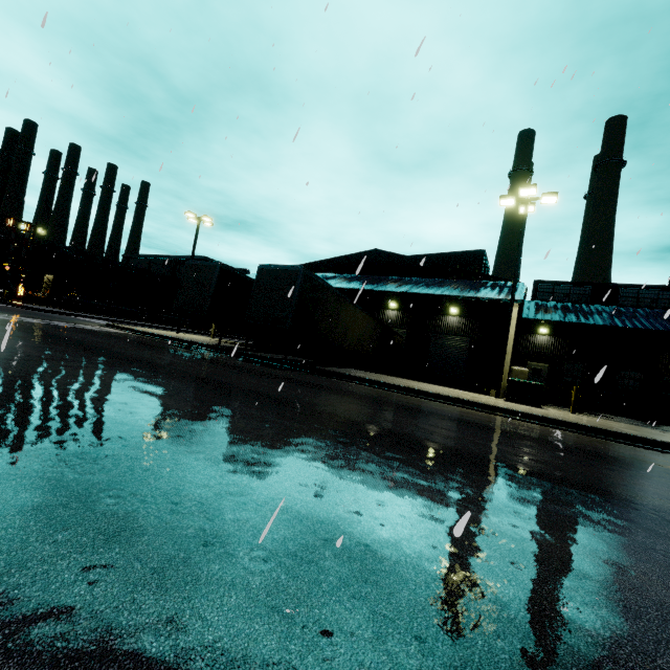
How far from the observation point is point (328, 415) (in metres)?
6.61

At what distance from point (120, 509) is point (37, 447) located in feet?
4.63

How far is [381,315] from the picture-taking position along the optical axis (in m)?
29.1

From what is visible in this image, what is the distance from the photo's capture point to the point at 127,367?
8078mm

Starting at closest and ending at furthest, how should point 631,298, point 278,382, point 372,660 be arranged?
1. point 372,660
2. point 278,382
3. point 631,298

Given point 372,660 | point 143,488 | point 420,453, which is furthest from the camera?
point 420,453

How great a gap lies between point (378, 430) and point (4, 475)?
482cm

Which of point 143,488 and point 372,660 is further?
point 143,488

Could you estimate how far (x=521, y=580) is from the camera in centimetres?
225

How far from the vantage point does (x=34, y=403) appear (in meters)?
4.20

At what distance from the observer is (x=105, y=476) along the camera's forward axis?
105 inches

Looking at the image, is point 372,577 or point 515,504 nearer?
point 372,577

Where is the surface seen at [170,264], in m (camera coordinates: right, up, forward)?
(-38.54, 16.52, 78.31)

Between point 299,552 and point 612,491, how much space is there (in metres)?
4.95

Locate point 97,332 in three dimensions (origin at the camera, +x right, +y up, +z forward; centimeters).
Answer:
(-1260, 14, 1780)

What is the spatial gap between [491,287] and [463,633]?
23.7 meters

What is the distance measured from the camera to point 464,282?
82.3 feet

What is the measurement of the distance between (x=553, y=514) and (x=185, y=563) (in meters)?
3.57

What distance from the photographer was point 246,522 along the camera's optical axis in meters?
2.37

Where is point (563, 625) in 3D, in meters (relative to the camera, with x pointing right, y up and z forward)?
(1.29, -1.64, 1.90)

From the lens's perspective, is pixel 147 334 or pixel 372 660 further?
pixel 147 334

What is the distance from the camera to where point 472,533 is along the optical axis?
2793 millimetres

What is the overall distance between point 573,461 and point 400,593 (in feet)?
19.7
